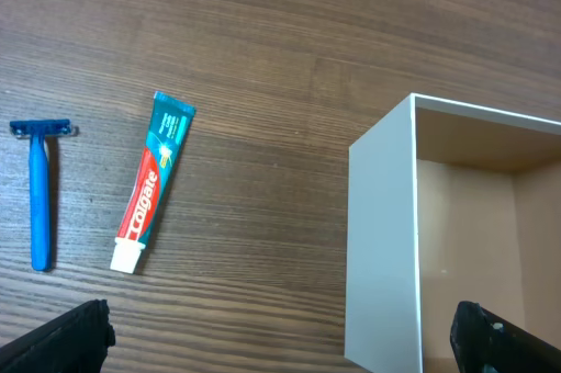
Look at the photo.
**Question:** Side of the toothpaste tube at pixel (174, 113) with respect to the end effector: left or right? Tell me briefly.
**Answer:** Should be left.

**Question:** What is the Euclidean distance from the gripper fingertips to the blue razor at pixel (52, 127)? Use inches. Tell me briefly.
**Answer:** Around 10.2 inches, I'd say.

**Question:** how far ahead along the gripper direction is the toothpaste tube at pixel (174, 113)
Use inches. Tell me briefly.
**Answer:** 8.6 inches ahead.

